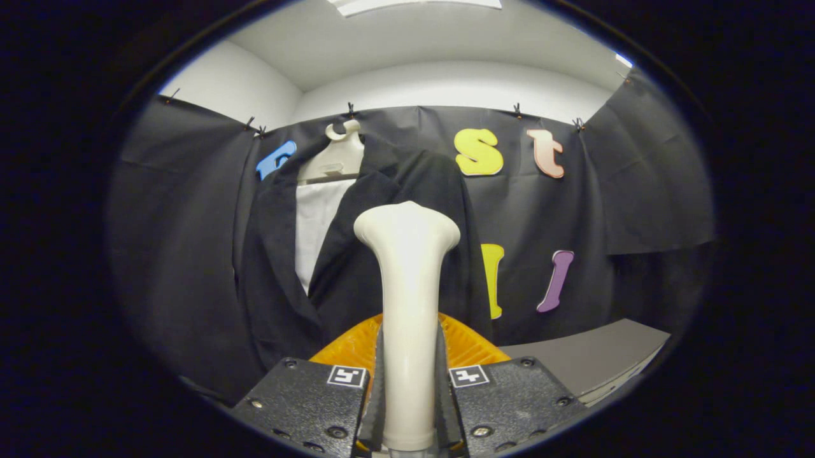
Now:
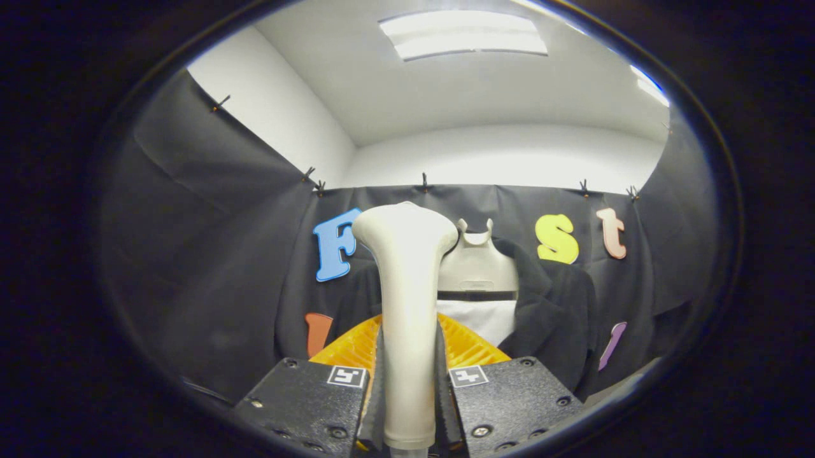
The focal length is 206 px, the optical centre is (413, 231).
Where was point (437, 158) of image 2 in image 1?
[371, 91]
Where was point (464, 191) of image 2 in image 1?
[386, 112]
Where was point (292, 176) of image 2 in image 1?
[235, 128]
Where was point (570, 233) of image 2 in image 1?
[494, 145]
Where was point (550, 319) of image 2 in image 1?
[373, 186]
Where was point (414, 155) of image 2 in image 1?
[350, 91]
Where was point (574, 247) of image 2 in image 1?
[497, 159]
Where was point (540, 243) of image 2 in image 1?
[458, 152]
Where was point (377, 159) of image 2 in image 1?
[319, 98]
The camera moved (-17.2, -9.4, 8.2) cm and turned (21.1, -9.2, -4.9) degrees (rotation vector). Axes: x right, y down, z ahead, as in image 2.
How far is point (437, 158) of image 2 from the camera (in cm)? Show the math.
Same point in image 1: (371, 91)
Lens distortion: too large to triangulate
Estimated depth ≈ 152.3 cm
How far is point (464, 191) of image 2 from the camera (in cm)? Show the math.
Same point in image 1: (386, 112)
Lens distortion: too large to triangulate
Estimated depth ≈ 87.7 cm
